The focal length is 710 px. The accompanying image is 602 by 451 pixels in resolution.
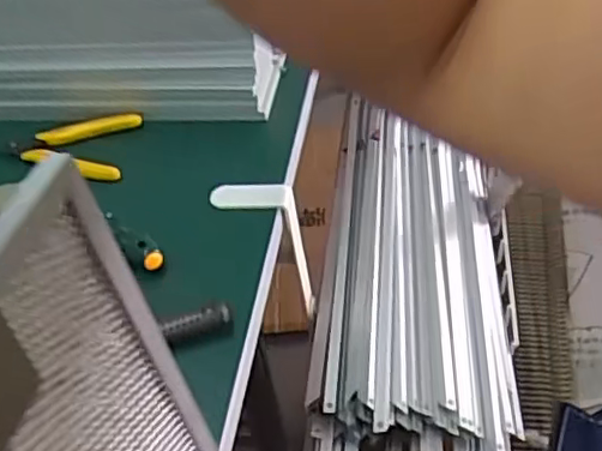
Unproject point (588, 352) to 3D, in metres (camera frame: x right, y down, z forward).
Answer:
(0.326, 0.144, 0.791)

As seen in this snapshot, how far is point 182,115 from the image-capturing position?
648 mm

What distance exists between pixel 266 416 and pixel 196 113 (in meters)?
0.639

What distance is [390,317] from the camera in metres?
0.548

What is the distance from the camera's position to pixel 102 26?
0.601m

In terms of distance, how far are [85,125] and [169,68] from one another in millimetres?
96

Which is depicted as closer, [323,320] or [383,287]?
[383,287]

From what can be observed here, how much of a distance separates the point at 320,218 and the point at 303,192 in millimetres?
78

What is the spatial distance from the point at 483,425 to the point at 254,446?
0.625 metres

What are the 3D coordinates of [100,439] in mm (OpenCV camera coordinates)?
(-84, 90, 311)

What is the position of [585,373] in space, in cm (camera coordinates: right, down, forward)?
(31.5, 16.4, 77.2)

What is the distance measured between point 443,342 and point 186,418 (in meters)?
0.261

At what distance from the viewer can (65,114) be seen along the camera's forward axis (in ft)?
2.213

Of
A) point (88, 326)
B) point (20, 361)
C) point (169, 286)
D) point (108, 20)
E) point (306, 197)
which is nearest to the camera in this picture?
point (20, 361)

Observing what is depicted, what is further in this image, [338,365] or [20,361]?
[338,365]

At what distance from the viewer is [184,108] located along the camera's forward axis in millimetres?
641

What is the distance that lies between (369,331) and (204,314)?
14.7 centimetres

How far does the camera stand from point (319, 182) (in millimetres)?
1501

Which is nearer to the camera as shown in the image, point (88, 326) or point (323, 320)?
point (88, 326)

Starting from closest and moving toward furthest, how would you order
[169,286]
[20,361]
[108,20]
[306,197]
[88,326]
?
[20,361]
[88,326]
[169,286]
[108,20]
[306,197]

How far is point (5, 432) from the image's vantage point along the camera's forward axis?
23.4 cm

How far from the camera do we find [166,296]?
525 millimetres

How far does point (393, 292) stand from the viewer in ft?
1.778
